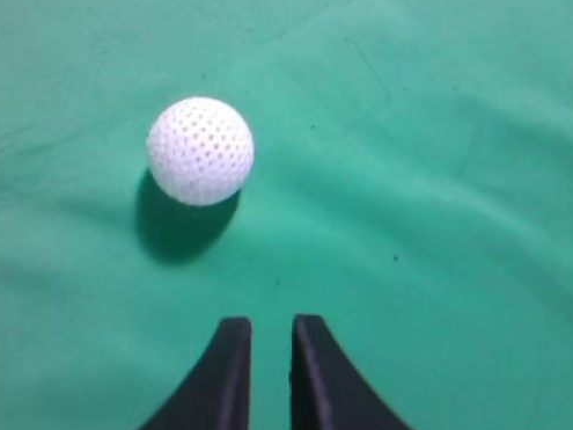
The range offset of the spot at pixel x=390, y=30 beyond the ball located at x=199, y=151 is 4 cm.
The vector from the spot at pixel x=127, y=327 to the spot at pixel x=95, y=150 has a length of 7 cm.
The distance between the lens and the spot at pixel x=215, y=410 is 8 cm.
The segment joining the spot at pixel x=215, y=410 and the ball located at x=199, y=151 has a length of 13 cm.
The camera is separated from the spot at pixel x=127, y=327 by 23 cm.
